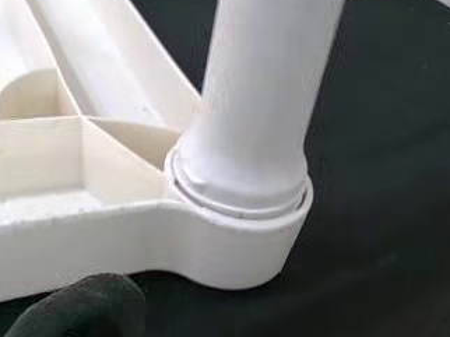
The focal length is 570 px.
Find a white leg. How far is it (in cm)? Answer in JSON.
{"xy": [241, 165], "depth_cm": 20.5}
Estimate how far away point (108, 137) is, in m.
0.239
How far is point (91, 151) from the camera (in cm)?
24.6
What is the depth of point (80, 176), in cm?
25.6
